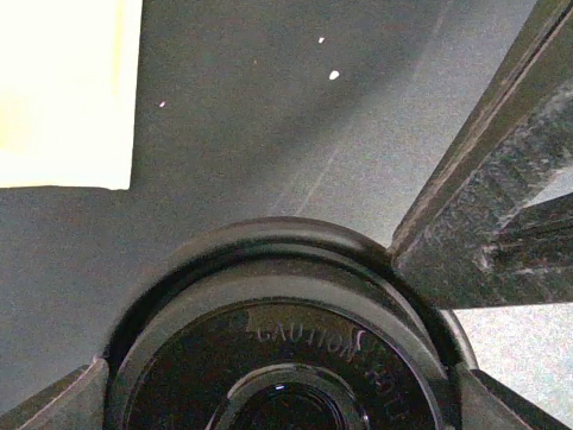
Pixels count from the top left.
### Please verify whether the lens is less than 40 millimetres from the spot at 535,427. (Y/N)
N

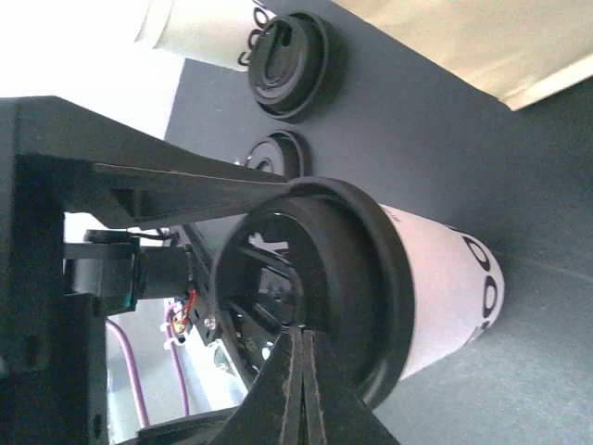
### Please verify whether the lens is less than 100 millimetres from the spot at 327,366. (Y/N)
Y

